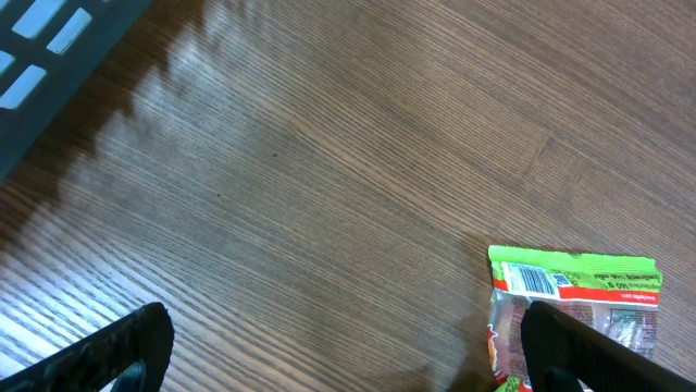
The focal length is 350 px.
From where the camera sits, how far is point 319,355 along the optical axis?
243 millimetres

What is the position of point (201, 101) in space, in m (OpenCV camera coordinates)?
(-0.100, -0.064, 0.238)

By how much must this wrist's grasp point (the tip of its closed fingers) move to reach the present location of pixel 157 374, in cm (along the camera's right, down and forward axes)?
(-4.8, 1.1, -0.7)

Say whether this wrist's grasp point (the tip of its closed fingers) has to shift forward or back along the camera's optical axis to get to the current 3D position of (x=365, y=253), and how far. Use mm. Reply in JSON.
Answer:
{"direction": "forward", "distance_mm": 152}

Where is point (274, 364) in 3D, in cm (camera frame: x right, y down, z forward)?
(-5.1, 11.4, 24.1)

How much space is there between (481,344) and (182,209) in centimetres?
23.1

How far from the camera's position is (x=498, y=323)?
0.256 meters

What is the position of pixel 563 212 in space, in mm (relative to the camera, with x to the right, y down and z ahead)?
(160, 12, 262)

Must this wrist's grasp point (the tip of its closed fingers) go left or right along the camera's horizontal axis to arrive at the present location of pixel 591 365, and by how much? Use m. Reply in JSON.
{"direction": "right", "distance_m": 0.049}

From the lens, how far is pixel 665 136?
27.1 cm

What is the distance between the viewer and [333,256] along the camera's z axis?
9.65 inches

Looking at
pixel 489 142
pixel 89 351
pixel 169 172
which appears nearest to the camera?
pixel 89 351

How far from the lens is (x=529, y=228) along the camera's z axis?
0.850 feet

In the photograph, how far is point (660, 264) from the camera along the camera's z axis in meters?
0.269

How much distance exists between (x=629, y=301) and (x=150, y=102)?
375 millimetres

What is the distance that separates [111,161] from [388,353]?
0.751 feet

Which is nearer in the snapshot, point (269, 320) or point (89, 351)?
point (89, 351)

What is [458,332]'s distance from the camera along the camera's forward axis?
0.253 meters

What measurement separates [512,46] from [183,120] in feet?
0.792

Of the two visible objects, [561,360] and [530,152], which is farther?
[530,152]

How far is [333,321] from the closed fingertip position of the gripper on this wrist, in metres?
0.159

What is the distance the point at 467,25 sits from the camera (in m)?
0.256

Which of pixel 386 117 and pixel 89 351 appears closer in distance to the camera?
pixel 89 351

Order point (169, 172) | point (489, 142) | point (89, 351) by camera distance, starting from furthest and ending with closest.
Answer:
point (489, 142), point (169, 172), point (89, 351)

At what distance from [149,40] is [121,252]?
142 millimetres

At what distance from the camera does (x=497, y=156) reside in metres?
0.257
